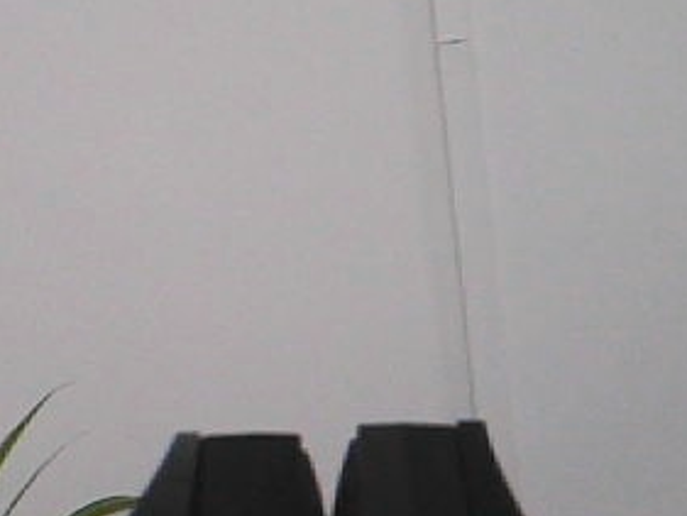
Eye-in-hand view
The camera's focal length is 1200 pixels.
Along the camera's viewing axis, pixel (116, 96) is 0.895 m out.
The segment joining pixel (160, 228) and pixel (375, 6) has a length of 0.233 m.
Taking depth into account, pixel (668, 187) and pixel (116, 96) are 0.420 m apart.
